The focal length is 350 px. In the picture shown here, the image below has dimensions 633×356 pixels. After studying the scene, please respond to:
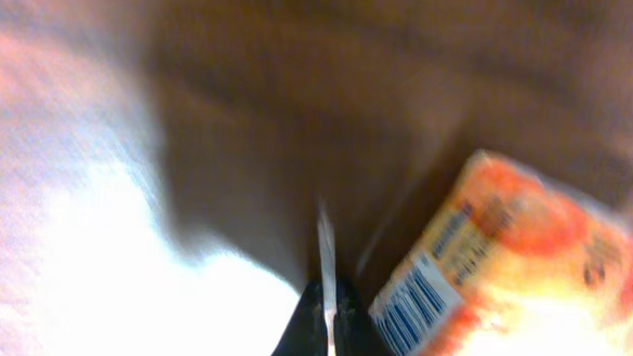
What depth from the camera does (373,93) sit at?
0.073 meters

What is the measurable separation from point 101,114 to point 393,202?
0.216 feet

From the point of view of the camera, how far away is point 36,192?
0.072 meters

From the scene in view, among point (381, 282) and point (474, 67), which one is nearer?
point (474, 67)

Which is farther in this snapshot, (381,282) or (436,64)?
(381,282)

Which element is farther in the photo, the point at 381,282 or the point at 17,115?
the point at 381,282

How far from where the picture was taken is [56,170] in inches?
2.80

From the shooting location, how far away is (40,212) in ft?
0.244

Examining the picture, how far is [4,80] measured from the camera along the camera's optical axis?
2.47 inches

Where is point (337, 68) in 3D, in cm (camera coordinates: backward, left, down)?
(-7.0, -0.4, -2.2)

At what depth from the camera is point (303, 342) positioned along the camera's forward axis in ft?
0.203

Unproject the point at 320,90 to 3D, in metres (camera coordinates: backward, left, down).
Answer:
(-0.072, -0.001, -0.018)

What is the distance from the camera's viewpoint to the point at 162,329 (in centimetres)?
9.3

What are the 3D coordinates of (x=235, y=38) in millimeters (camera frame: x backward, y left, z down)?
(-65, 15, -26)

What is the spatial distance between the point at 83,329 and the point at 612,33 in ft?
0.470

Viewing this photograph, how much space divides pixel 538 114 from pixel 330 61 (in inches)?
2.00

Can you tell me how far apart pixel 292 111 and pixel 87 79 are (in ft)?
0.127

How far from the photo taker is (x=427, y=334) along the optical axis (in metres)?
0.078

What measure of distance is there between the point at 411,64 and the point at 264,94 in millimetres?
31

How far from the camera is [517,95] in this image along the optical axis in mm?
78
